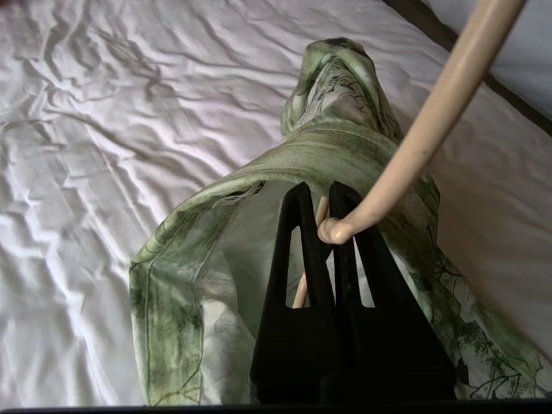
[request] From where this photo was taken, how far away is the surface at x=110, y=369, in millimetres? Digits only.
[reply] 355
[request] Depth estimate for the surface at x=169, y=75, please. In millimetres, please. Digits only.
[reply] 577
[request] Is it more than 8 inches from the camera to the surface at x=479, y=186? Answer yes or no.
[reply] yes
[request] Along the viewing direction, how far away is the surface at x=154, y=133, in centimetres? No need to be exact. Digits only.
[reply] 51
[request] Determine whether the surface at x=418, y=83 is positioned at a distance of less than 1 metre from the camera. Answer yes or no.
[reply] yes
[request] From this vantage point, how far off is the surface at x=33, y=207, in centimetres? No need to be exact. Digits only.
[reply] 45
